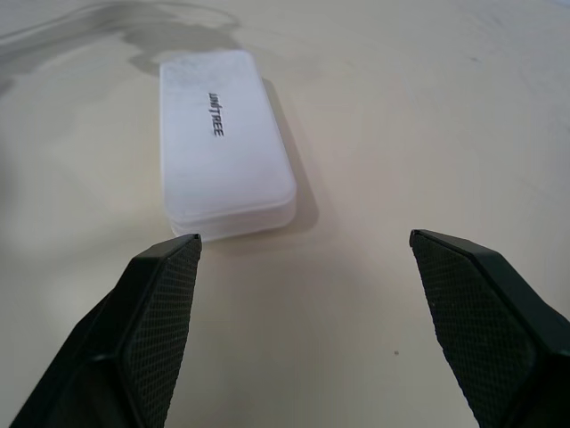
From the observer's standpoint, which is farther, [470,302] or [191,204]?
[191,204]

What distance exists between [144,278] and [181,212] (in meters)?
0.120

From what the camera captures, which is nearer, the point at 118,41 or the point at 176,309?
the point at 176,309

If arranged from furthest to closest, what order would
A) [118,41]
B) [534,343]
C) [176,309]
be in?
[118,41]
[176,309]
[534,343]

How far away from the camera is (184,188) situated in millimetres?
194

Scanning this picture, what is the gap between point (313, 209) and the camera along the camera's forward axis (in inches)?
9.13

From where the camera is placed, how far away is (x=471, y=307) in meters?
0.071

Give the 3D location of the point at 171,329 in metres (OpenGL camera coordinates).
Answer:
(-0.023, -0.025, -0.075)

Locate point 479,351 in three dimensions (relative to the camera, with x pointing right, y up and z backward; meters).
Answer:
(0.039, -0.027, -0.068)

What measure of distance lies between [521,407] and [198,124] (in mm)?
212

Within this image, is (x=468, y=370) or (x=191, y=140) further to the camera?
(x=191, y=140)

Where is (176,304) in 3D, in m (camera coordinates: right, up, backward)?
(-0.024, -0.021, -0.080)

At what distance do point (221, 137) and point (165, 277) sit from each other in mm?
160

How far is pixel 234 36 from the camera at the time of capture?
14.16 inches

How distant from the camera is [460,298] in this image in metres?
0.076

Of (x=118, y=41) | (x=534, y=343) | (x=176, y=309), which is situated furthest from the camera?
(x=118, y=41)

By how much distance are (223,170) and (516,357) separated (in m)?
0.169

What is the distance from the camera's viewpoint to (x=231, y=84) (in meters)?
0.253

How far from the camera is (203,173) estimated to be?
201 mm

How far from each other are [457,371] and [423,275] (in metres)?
0.027

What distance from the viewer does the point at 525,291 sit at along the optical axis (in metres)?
0.065

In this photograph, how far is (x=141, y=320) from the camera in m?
0.061
